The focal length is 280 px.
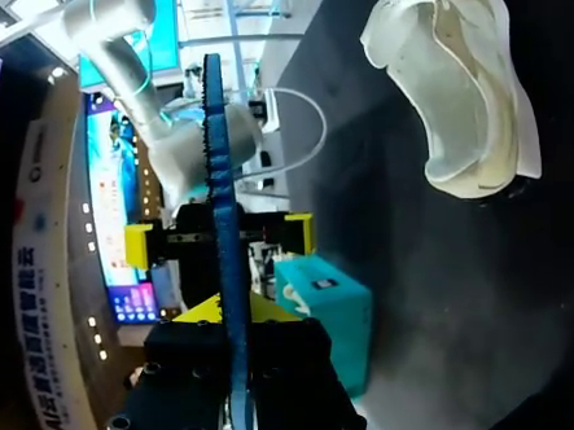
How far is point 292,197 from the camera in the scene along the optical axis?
1.075 metres

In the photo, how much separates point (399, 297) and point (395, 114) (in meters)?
0.300

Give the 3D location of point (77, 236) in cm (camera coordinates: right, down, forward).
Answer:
(-475.2, 62.6, 495.2)

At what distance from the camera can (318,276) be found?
2.203ft

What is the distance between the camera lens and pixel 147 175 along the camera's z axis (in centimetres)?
598.5

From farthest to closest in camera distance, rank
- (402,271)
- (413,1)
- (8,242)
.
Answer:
(8,242) > (402,271) > (413,1)

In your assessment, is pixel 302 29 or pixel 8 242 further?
pixel 8 242

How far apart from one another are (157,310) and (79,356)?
254.7 centimetres

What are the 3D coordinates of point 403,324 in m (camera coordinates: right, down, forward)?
(0.210, 0.193, 0.425)

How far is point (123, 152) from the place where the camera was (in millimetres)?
5664

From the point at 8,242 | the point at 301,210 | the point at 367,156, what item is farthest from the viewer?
the point at 8,242

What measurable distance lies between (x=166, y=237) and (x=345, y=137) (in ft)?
1.499

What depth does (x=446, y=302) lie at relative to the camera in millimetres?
322

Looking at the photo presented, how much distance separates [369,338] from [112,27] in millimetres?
801

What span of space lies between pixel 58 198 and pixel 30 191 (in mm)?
765

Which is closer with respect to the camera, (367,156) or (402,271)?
(402,271)

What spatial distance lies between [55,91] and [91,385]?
22.154ft

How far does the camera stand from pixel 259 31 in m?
3.282

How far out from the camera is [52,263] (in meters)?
3.910

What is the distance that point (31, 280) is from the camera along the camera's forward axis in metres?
3.663

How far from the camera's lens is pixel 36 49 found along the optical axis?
237.1cm

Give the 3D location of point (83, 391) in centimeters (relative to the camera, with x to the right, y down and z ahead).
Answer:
(-411.6, 411.0, 381.2)

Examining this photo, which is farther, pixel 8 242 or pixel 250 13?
pixel 8 242
